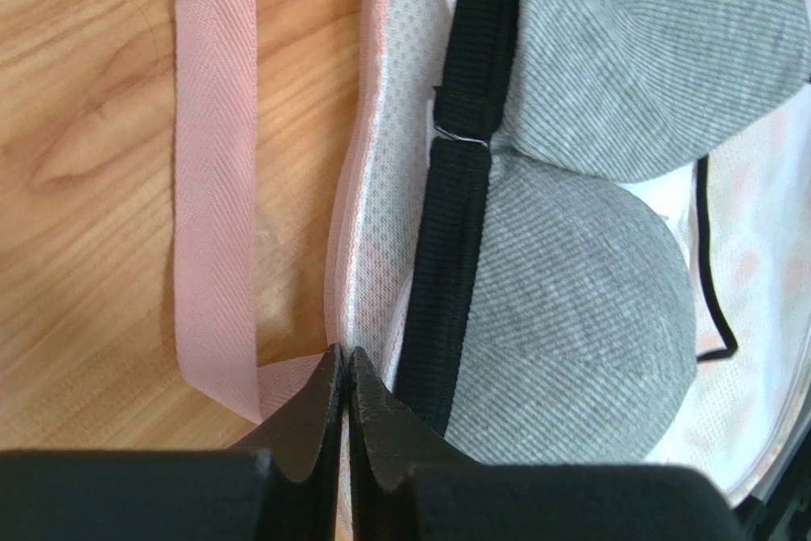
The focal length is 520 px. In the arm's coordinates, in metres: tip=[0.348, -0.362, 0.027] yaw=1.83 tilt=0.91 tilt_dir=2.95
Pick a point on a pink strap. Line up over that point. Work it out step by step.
Pink strap: at (215, 147)
Spot straight below the gripper: (323, 352)
Offset right in the image ≈ -0.033 m
Offset up in the image ≈ 0.058 m
Image right, in the arm's axes = (cos(yaw), sin(yaw)) = (cos(1.83), sin(1.83)) = (-0.256, 0.967)
Image up, in the arm's axes = (-sin(yaw), cos(yaw)) = (-0.967, -0.256)
Move = offset right * image right + offset up * image up = -0.033 * (-0.256, 0.967) + 0.058 * (-0.967, -0.256) = (-0.048, -0.047) m
Target = tip + move = (0.348, -0.362) + (-0.048, -0.047) = (0.300, -0.409) m
Distance to move = sqrt((-0.048)^2 + (-0.047)^2) = 0.067 m
Lined up before moving (within 0.02 m)? 0.067 >= 0.02, so no
